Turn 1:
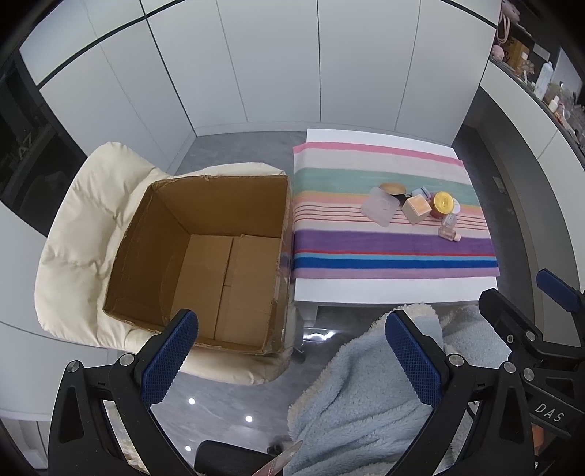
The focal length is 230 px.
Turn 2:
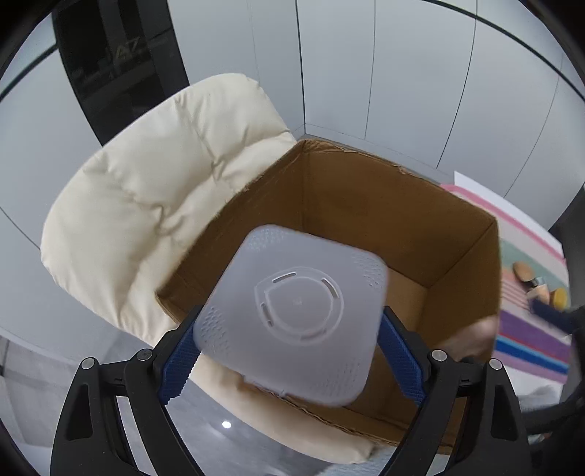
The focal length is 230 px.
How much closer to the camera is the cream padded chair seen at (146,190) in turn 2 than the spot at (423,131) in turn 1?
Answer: 80.7cm
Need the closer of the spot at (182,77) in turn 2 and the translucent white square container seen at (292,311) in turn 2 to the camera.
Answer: The translucent white square container seen at (292,311) in turn 2
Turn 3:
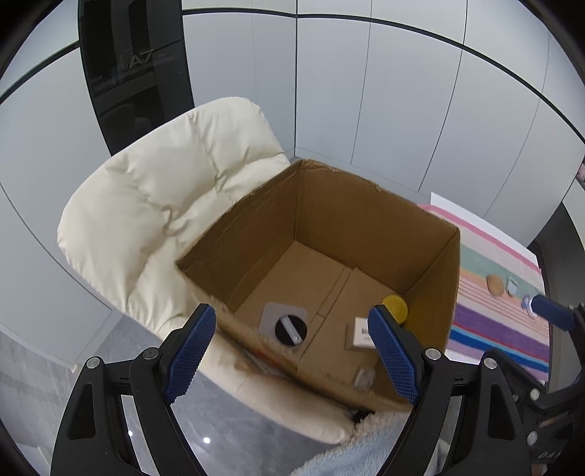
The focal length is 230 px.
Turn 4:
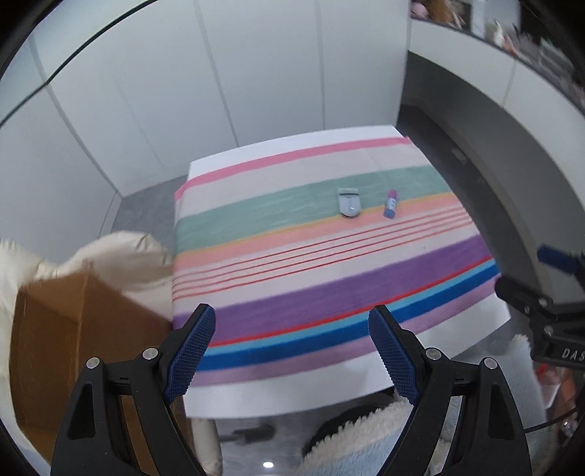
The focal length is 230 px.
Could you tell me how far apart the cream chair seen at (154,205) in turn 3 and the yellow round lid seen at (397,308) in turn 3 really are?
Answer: 46.4cm
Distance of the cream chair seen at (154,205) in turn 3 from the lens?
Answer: 33.4cm
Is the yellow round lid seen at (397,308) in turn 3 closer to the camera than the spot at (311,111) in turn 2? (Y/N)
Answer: Y
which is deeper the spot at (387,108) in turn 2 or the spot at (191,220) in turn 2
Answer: The spot at (387,108) in turn 2
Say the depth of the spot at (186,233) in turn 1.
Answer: 55.1cm
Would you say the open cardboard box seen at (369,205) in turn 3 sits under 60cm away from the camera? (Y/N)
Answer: Y
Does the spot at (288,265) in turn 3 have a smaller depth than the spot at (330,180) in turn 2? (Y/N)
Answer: N
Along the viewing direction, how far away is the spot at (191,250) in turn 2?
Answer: 20.4cm
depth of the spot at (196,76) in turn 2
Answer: 58.2cm
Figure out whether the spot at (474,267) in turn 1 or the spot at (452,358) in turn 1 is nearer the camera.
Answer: The spot at (452,358) in turn 1
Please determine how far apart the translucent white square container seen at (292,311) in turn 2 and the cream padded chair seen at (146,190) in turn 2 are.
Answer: 31.7cm
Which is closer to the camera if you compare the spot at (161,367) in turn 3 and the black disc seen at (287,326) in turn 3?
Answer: The spot at (161,367) in turn 3
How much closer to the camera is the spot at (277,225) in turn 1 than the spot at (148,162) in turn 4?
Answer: 55.4cm
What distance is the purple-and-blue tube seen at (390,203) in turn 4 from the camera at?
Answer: 35.0cm
